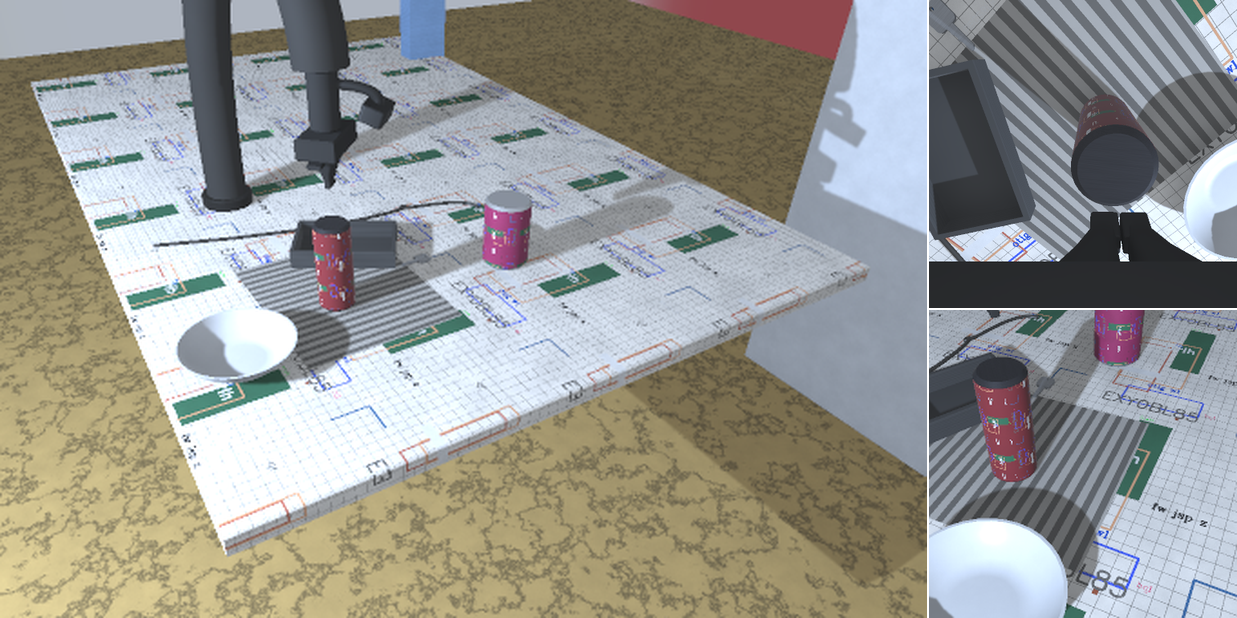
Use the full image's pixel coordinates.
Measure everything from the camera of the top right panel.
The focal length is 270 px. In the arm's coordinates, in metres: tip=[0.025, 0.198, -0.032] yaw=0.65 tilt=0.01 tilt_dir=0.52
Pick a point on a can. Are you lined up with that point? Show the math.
Can: pixel (1112, 154)
Spot straight below the gripper: (1109, 166)
Offset right in the picture ≈ 0.001 m
Offset up in the picture ≈ 0.008 m
Picture right, in the arm's axes = (cos(yaw), sin(yaw)) = (cos(0.65), sin(0.65)) = (0.796, 0.605)
Picture up, in the arm's axes = (-sin(yaw), cos(yaw)) = (-0.605, 0.796)
Move = offset right · picture right + offset up · picture up = 0.001 · (0.796, 0.605) + 0.008 · (-0.605, 0.796) = (-0.004, 0.007) m
Goal = tip + move = (0.025, 0.198) + (-0.004, 0.007) = (0.021, 0.205) m
Length of the move = √((-0.004)² + 0.007²) = 0.008 m
Lined up (within 0.02 m)? 0.008 < 0.02, so yes
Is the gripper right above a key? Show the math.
Key: pixel (944, 21)
Spot straight below the gripper: (1109, 166)
Offset right in the picture ≈ -0.143 m
Offset up in the picture ≈ 0.086 m
Picture right, in the arm's axes = (cos(yaw), sin(yaw)) = (cos(0.65), sin(0.65)) = (0.796, 0.605)
Picture up, in the arm's axes = (-sin(yaw), cos(yaw)) = (-0.605, 0.796)
Move = offset right · picture right + offset up · picture up = -0.143 · (0.796, 0.605) + 0.086 · (-0.605, 0.796) = (-0.166, -0.018) m
Goal = tip + move = (0.025, 0.198) + (-0.166, -0.018) = (-0.141, 0.180) m
Length of the move = √((-0.166)² + (-0.018)²) = 0.167 m
Lined up (within 0.02 m)? 0.167 ≥ 0.02, so no
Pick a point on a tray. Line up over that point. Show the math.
Tray: pixel (960, 152)
Spot straight below the gripper: (1109, 166)
Offset right in the picture ≈ -0.149 m
Offset up in the picture ≈ -0.040 m, ignoring height (the point only appears above the landing spot because of the viewpoint)
Picture right, in the arm's axes = (cos(yaw), sin(yaw)) = (cos(0.65), sin(0.65)) = (0.796, 0.605)
Picture up, in the arm's axes = (-sin(yaw), cos(yaw)) = (-0.605, 0.796)
Move = offset right · picture right + offset up · picture up = -0.149 · (0.796, 0.605) + (-0.040) · (-0.605, 0.796) = (-0.094, -0.122) m
Goal = tip + move = (0.025, 0.198) + (-0.094, -0.122) = (-0.069, 0.076) m
Length of the move = √((-0.094)² + (-0.122)²) = 0.154 m
Lined up before the move (within 0.02 m)? 0.154 ≥ 0.02, so no
